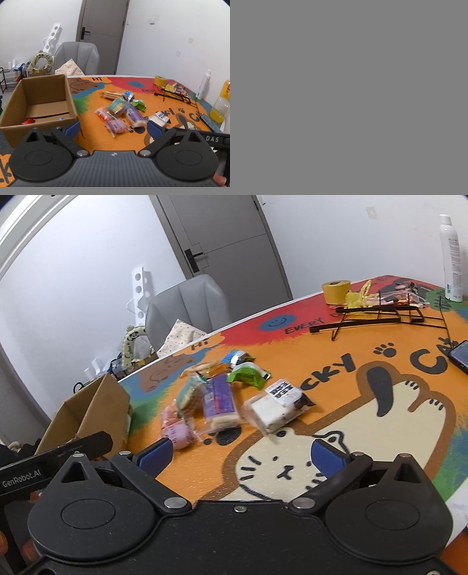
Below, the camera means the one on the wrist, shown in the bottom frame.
Q1. the white cake packet near (275, 407) how wide
A1. 7.2 cm

Q2. whats closer to the camera the green packet near (248, 376) or the white cake packet near (275, 407)
A2. the white cake packet

Q3. What is the true 3D distance from the purple-wrapped bar near (219, 401) to the white cake packet near (275, 407)?
A3. 8.1 cm

